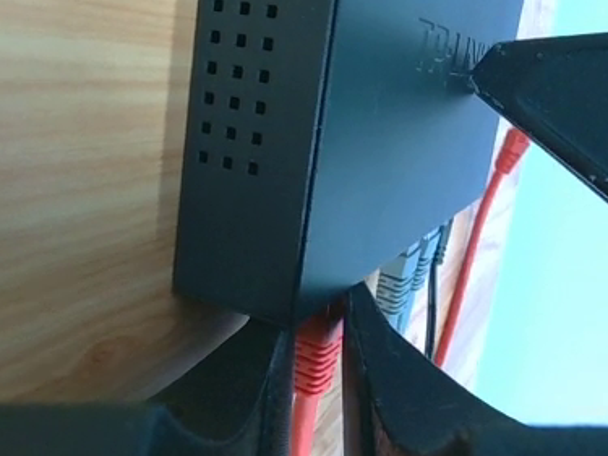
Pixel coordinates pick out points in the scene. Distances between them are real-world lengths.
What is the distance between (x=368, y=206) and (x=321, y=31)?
0.04 meters

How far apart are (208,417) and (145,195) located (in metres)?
0.04

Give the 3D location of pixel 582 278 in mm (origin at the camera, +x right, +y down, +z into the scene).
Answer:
(252, 45, 564)

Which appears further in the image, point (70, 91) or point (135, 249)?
point (135, 249)

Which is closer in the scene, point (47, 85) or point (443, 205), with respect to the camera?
point (47, 85)

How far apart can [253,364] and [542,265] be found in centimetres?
53.5

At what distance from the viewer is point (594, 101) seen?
140mm

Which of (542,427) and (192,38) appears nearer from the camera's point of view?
(542,427)

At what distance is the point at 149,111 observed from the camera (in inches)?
3.90

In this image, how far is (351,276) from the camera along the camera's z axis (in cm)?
12.5

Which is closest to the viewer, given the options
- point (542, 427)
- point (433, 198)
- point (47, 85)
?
point (542, 427)

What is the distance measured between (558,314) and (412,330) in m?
0.34

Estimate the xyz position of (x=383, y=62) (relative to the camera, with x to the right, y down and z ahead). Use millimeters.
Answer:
(14, -30, 112)

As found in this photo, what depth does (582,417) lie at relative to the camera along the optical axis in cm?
3.3

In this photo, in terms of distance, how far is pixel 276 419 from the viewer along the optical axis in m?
0.09

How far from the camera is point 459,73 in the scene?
0.16 m

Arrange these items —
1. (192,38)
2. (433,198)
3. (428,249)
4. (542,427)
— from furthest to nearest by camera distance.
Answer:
(428,249)
(433,198)
(192,38)
(542,427)

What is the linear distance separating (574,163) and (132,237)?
0.10 meters

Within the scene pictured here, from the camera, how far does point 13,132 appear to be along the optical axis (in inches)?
3.08

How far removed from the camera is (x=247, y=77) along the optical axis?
0.10 metres

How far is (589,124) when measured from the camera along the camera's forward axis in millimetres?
140

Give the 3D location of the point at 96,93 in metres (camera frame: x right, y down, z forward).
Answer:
(-0.029, -0.019, 0.088)

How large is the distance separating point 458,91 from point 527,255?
453mm
